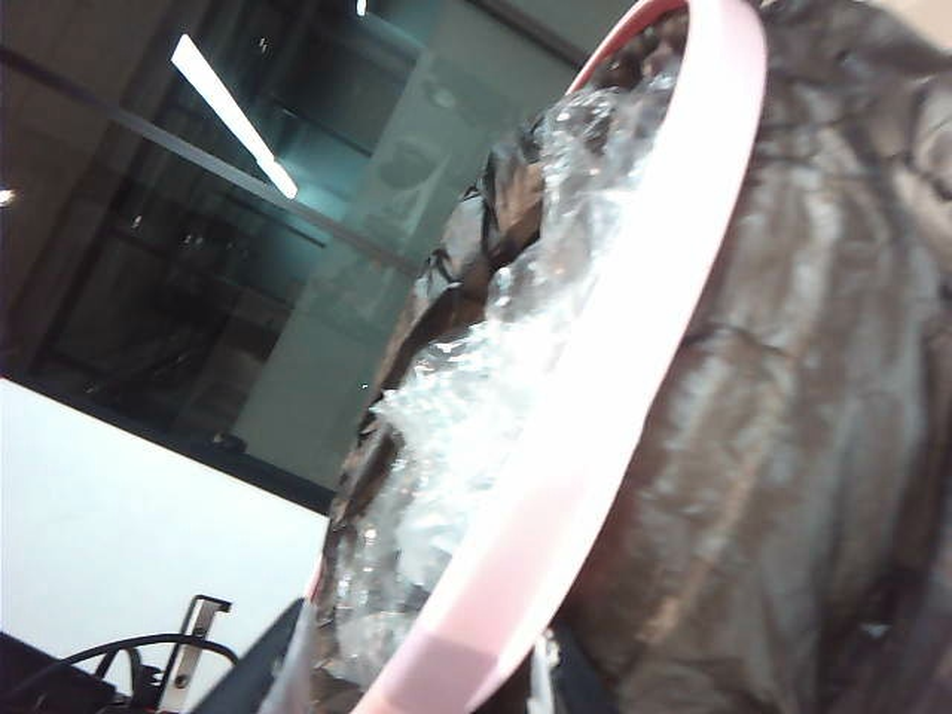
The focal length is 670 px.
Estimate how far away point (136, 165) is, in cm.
273.7
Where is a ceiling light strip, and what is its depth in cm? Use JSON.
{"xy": [231, 113], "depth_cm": 272.7}
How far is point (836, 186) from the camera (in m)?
0.117
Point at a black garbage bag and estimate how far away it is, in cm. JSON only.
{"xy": [787, 432], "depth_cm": 10.4}
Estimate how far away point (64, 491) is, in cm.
97.9
